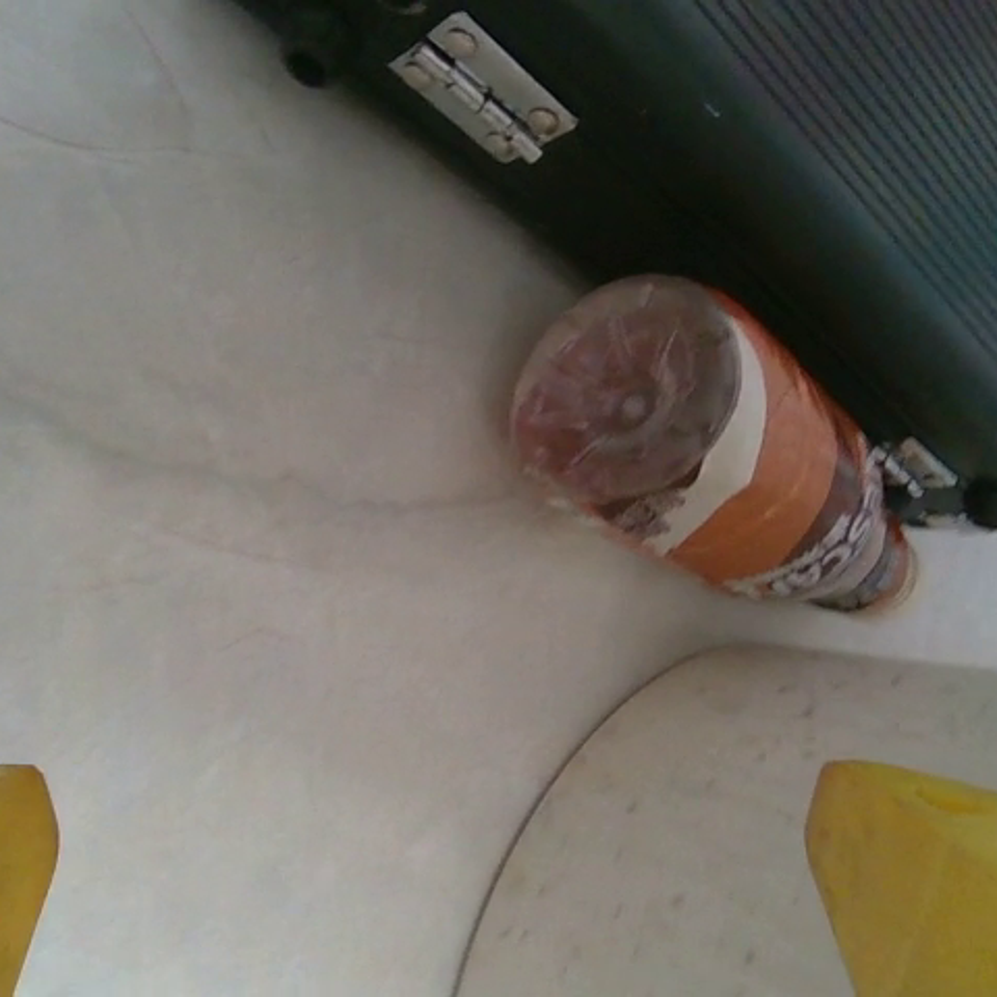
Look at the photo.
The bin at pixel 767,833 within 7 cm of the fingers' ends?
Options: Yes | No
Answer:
No
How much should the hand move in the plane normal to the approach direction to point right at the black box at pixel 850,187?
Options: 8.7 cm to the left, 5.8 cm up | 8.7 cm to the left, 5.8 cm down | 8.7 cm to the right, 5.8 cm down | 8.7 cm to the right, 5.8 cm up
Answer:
8.7 cm to the right, 5.8 cm up
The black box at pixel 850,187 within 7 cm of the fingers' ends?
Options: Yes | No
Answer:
No
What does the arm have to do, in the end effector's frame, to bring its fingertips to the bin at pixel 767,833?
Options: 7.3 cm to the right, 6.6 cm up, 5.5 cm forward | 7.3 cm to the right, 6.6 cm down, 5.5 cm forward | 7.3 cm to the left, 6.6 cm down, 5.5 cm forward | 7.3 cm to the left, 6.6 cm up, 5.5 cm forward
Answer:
7.3 cm to the right, 6.6 cm down, 5.5 cm forward
